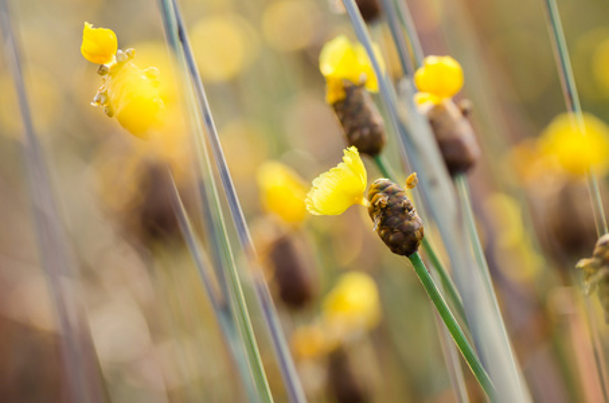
[request] The surface at (420, 110) nearer to the lens than the green stem located at (429, 249)?
[reply] No.
[request] Quick one: depth of the scaly seed cone located at (394, 218)?
[reply] 6.5 inches.
[request] Where along the depth axis is the flower cluster located at (123, 83), counting from the camera?
[reply] 6.6 inches.
[request] What is the distance between the camera and the surface at (402, 245)?
[reply] 6.4 inches.
[request] Which one is less deep in the scene, the surface at (143, 114) or the surface at (414, 155)?
[reply] The surface at (143, 114).
[request] What is the direct line distance between the green stem located at (429, 249) and the scaly seed cone located at (394, 218)?
[reply] 0.6 inches.
